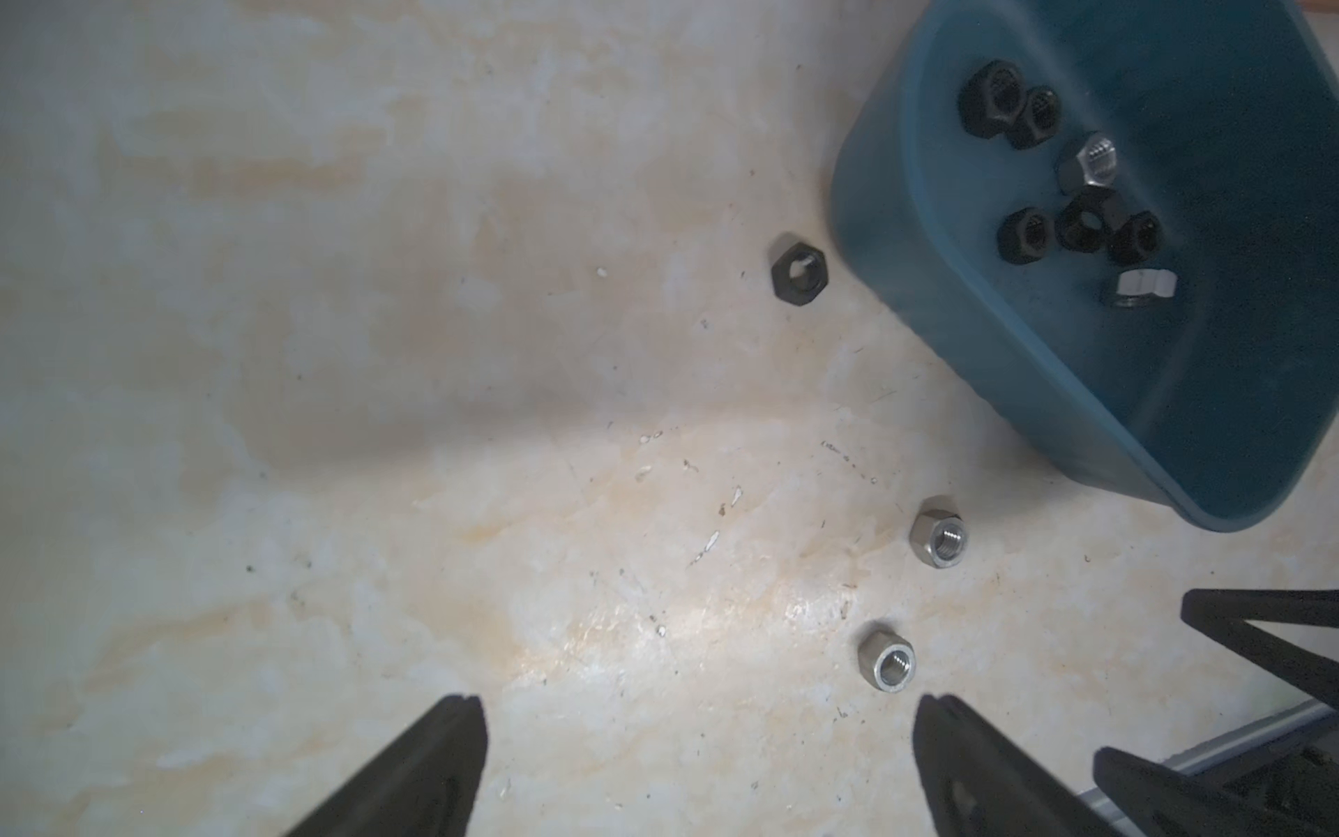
- the small silvery hexagonal steel nut near (936, 530) broader than 5 cm
- No
- Compute the norm of the vector from the small silvery hexagonal steel nut near (936, 530) to the black nut near (992, 91).
- 18.9 cm
